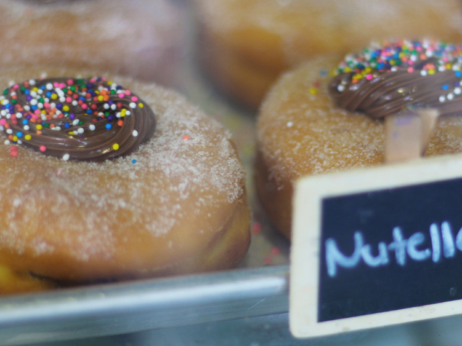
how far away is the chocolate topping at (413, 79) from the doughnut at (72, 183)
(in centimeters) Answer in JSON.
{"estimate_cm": 11.2}
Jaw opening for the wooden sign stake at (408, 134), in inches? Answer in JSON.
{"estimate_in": 0.5}
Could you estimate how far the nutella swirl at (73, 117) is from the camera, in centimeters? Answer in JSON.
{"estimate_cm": 29.1}
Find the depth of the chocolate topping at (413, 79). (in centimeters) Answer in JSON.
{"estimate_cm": 31.5}
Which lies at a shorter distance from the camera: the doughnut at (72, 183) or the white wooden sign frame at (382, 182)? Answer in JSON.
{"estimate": "white wooden sign frame"}
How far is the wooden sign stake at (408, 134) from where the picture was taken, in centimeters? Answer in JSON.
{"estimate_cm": 23.2}
